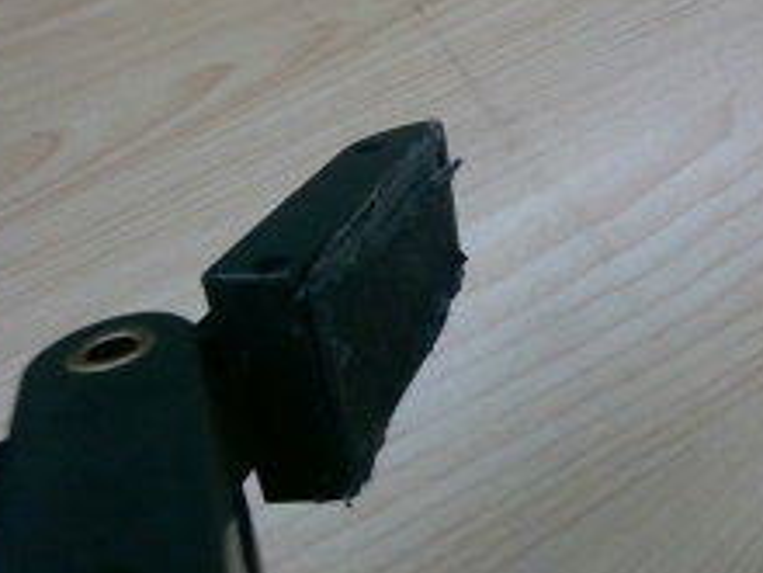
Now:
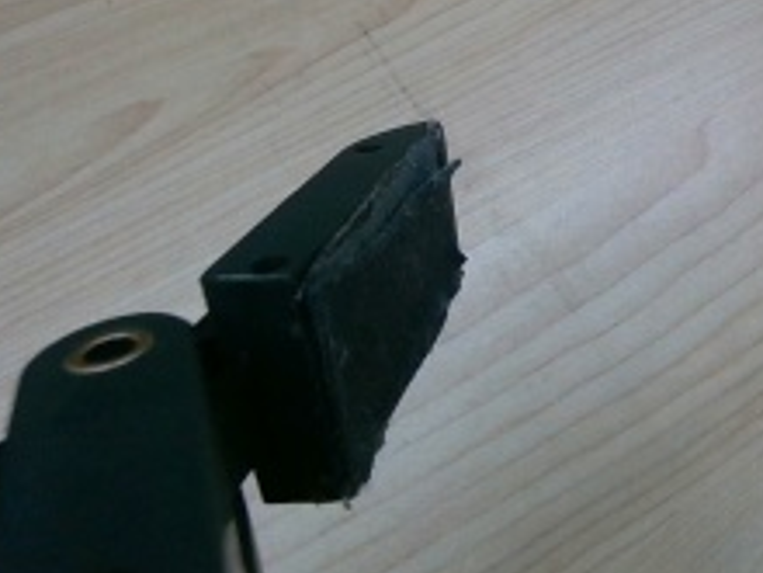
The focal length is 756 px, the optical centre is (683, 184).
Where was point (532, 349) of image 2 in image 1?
[568, 293]
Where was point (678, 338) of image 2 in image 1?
[702, 288]
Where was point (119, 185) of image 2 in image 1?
[195, 137]
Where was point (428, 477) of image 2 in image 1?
[471, 402]
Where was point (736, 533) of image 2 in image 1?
[753, 463]
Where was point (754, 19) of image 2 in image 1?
out of view
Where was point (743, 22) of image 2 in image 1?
out of view
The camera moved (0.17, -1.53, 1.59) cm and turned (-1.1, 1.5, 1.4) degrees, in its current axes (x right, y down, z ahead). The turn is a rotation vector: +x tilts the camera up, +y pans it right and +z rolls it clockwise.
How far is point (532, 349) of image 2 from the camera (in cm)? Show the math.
Same point in image 1: (568, 293)
Lens distortion: small
Corrected for the turn = (568, 293) rotated by (1.1, -1.5, -1.4) degrees = (551, 282)
Parallax in y = 282 - 349 = -67 px
Pixels from centre = 282 - 184 = 98 px
Depth = (focal length * move down - pixels from centre * move ahead) / parallax = (756 * (-1.53) - 98 * 1.59) / (-67) = (-1156.68 - 155.82) / (-67) = -1312.5 / (-67) = 19.6 cm
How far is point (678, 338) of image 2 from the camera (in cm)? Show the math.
Same point in image 1: (702, 288)
Lens distortion: small
Corrected for the turn = (702, 288) rotated by (1.1, -1.5, -1.4) degrees = (685, 273)
Parallax in y = 273 - 338 = -65 px
Pixels from centre = 273 - 184 = 89 px
Depth = (focal length * move down - pixels from centre * move ahead) / parallax = (756 * (-1.53) - 89 * 1.59) / (-65) = (-1156.68 - 141.51) / (-65) = -1298.19 / (-65) = 20.0 cm
